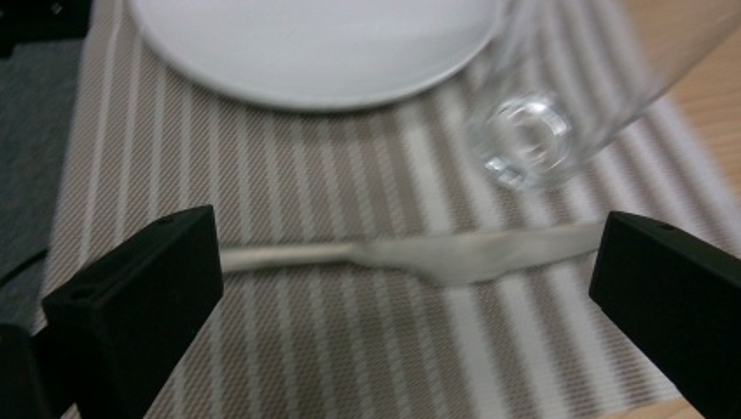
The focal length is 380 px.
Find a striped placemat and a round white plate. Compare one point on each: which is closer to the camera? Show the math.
Striped placemat: pixel (341, 341), depth: about 14.3 cm
Round white plate: pixel (289, 54), depth: about 19.6 cm
Compare the depths: 14.3 < 19.6
Closer: striped placemat
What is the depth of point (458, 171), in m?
0.177
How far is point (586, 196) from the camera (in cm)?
17.6
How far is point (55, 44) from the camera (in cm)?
100.2
